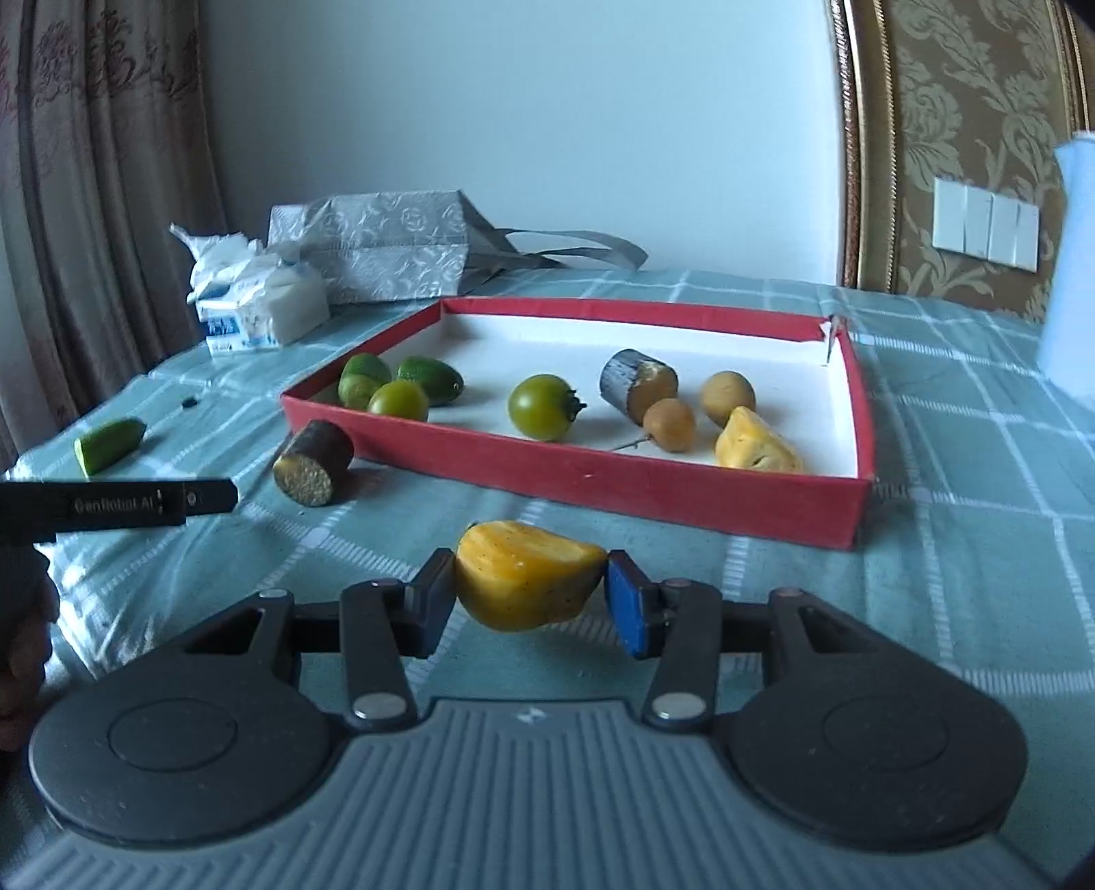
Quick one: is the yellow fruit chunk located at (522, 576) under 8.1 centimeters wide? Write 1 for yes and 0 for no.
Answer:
1
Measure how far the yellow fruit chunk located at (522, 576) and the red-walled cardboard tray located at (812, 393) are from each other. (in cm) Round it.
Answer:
24 centimeters
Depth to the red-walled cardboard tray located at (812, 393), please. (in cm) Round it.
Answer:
28 centimeters
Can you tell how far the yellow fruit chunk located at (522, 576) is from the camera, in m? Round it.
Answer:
0.13 meters
